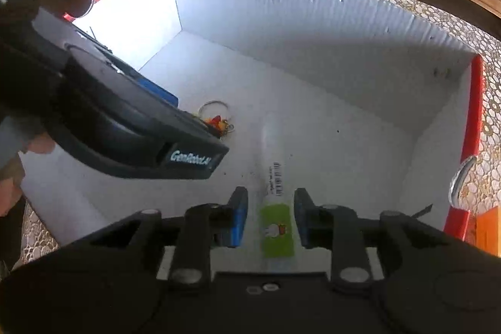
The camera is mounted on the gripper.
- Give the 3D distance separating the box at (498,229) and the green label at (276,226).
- 18.8 cm
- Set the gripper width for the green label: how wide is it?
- 2.0 cm
